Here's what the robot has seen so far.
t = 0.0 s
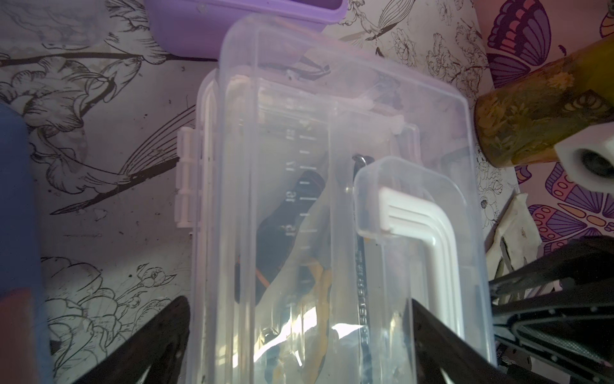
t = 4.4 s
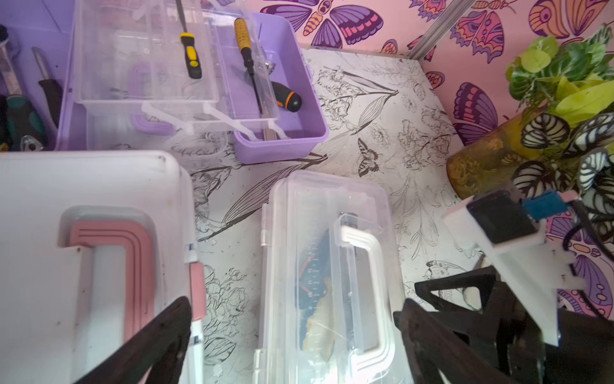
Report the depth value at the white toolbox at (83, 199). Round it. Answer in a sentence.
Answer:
It's roughly 17 cm from the lens.
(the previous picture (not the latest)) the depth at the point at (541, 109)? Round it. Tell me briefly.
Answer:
Maybe 34 cm.
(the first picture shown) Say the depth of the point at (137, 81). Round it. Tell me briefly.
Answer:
17 cm.
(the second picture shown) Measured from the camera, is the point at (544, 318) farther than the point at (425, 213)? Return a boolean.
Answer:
false
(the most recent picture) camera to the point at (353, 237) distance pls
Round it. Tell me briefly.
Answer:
25 cm or so.
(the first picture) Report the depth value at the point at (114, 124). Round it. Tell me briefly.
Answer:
16 cm, roughly.
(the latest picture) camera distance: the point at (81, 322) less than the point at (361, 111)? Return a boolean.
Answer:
true
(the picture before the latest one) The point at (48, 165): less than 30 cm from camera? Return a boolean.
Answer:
true
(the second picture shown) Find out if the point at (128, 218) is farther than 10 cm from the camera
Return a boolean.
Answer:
true
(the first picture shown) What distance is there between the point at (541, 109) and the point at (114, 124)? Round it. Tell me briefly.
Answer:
Just about 56 cm.
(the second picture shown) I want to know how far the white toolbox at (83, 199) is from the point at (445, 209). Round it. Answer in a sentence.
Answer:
I'd say 61 cm.
